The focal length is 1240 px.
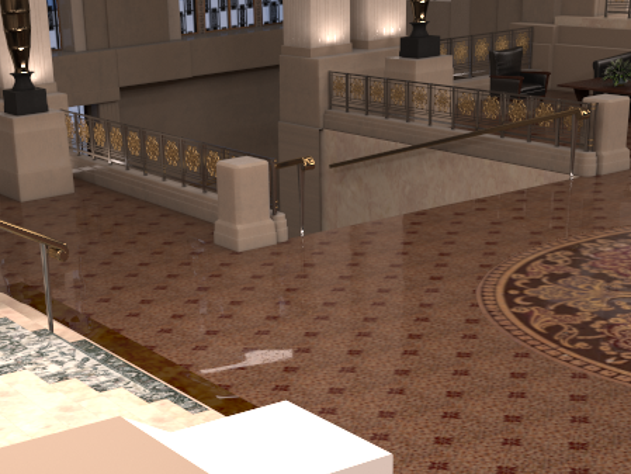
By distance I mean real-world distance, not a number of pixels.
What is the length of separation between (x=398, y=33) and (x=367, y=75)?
38.9 inches

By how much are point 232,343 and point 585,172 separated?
6604 millimetres

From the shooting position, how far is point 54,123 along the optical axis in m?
14.7

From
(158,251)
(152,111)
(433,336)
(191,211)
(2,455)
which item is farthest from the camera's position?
(152,111)

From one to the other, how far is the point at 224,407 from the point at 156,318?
2090 mm

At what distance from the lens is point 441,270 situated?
11.2 meters

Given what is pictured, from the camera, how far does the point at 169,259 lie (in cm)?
1188

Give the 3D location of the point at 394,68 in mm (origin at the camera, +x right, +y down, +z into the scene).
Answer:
(1052, -2282, 18124)

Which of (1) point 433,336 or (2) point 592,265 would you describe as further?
(2) point 592,265

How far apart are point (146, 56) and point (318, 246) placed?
13.0m

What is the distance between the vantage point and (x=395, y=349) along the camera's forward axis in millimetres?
9225

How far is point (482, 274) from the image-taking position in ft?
36.3

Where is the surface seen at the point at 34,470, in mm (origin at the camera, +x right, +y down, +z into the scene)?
(-1153, 947, 4956)

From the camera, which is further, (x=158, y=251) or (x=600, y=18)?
(x=600, y=18)

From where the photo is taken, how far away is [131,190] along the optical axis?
14661 millimetres

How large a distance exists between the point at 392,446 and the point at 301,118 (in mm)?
11855

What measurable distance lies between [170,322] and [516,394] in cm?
301

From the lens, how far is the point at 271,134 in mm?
27025

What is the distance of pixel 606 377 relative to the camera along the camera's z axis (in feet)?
28.2

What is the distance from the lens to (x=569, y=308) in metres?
10.1

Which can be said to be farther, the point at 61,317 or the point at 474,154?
the point at 474,154

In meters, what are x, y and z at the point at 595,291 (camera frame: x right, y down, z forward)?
(2.26, 0.47, 10.51)

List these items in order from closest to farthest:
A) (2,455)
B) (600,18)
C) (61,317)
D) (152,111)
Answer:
(2,455)
(61,317)
(600,18)
(152,111)
